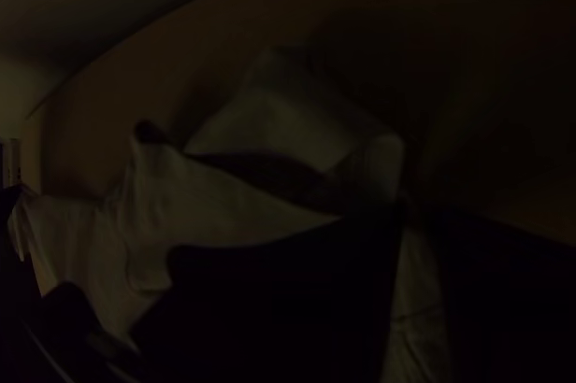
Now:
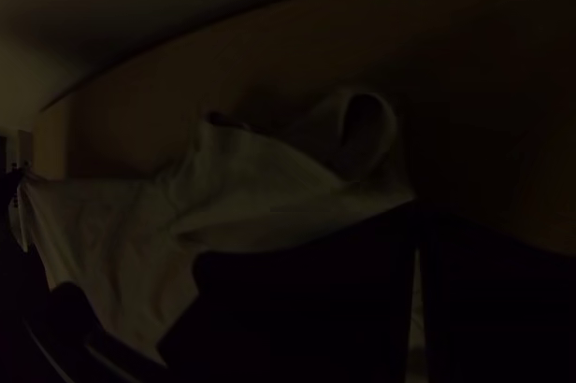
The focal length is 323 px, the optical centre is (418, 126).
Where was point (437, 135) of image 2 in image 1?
[445, 163]
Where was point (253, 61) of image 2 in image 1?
[199, 57]
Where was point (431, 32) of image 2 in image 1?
[434, 4]
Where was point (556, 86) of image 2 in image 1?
out of view
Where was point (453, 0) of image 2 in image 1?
out of view
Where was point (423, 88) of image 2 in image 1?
[423, 89]
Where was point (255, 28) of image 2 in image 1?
[204, 14]
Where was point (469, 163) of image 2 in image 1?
[496, 204]
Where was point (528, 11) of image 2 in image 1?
out of view
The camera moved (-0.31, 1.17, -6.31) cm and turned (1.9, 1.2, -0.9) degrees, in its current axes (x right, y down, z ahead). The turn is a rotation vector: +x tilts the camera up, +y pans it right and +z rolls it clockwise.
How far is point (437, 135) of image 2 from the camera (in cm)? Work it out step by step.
Match in image 1: (445, 163)
Lens distortion: small
Without the rotation = (445, 163) rotated by (-1.9, -1.2, 0.9) degrees = (438, 174)
Disparity in y = 174 - 135 = 39 px
Pixels from centre = 174 - 126 = 48 px
Depth = (focal length * move down - pixels from centre * move ahead) / disparity = (323 * 1.17 - 48 * (-6.31)) / 39 = (377.91 - (-302.88)) / 39 = 680.79 / 39 = 17.5 cm
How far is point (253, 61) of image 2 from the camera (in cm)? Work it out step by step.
Match in image 1: (199, 57)
Lens distortion: too large to triangulate
Estimated depth ≈ 20.1 cm
